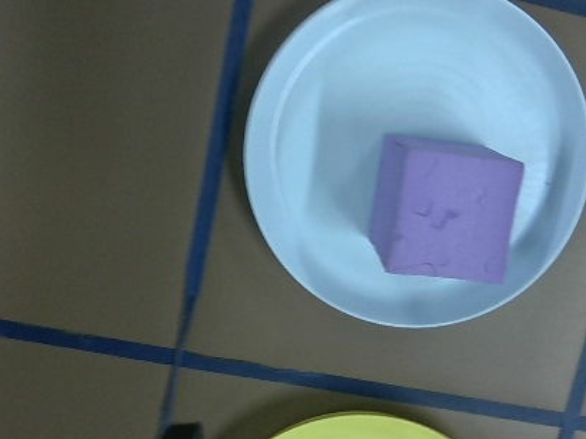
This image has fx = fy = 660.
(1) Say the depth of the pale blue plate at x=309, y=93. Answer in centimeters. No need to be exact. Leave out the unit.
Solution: 35
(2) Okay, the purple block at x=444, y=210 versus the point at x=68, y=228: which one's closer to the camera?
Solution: purple block at x=444, y=210
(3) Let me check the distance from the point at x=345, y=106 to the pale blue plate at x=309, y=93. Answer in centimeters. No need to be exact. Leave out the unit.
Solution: 2
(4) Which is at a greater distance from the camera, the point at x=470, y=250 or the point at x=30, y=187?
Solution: point at x=30, y=187
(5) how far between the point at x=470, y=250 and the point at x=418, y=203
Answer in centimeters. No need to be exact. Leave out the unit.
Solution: 3
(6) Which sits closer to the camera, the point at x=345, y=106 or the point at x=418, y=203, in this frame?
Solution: point at x=418, y=203
